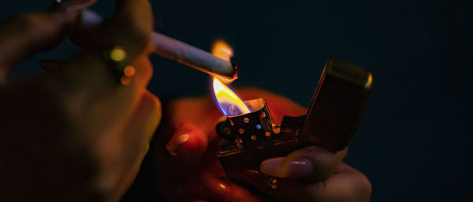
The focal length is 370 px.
**Question:** How far is the flame @ <223, 89> from me, looking through this camera, in mm? Roughly is fine.
**Answer:** 172

**Question:** Going by depth from the camera, is the lighter @ <296, 131> the nearer one relative to the spot at pixel <6, 34>? Reply YES or NO.
**Answer:** NO

**Question:** Report the depth value at the white cigarette paper @ <177, 52>. I need it in mm. Roughly is fine.
**Answer:** 137

**Question:** Estimate the camera's range to the spot at pixel <55, 124>. I need it in mm. Roughly is fine.
**Answer:** 108

